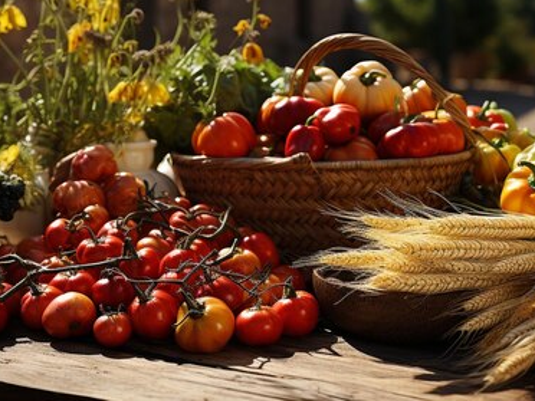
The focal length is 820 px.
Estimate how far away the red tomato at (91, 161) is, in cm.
223.4
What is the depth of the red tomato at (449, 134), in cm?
221.1
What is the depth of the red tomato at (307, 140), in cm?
211.1
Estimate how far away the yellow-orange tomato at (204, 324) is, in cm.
165.2
